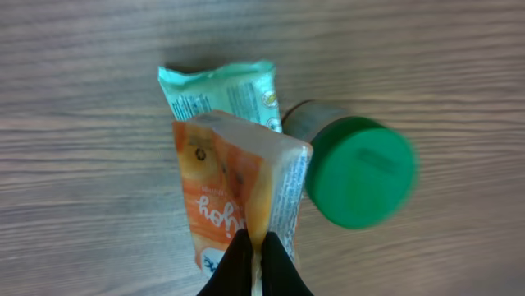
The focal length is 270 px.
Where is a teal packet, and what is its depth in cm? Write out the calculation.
Location: (232, 89)
Endpoints: (168, 102), (276, 96)
Size in the image = √((276 - 168)² + (102 - 96)²) = 108 px
Physical size ≈ 7.2 cm
Distance = focal length × physical size / size in the image = 270 × 7.2 / 108 = 18.0 cm
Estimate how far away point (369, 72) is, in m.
0.220
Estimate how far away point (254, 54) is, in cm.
19.7
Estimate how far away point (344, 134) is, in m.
0.143
